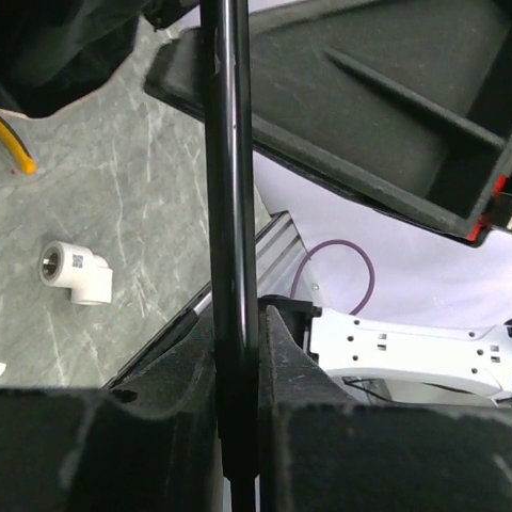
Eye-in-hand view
How far is the black shaft at x=229, y=74 from me, looking through this camera? No need to be exact. Don't use digits.
=> Ninety millimetres.
In the real world, how wide is the white pipe elbow? No need to be exact. Don't use digits.
=> Sixty-one millimetres.
